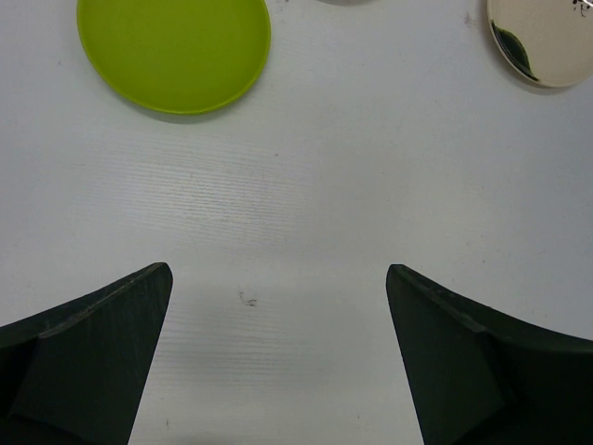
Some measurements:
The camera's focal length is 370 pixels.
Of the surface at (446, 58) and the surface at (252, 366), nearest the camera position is the surface at (252, 366).
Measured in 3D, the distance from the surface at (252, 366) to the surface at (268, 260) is 9 cm.
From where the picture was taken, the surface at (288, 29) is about 33 cm away.
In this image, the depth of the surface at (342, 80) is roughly 34 cm.
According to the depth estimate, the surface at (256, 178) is 32 cm from the camera.
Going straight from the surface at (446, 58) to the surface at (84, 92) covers 33 cm.
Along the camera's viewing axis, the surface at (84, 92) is 29 cm out.
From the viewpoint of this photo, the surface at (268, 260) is 32 cm away.
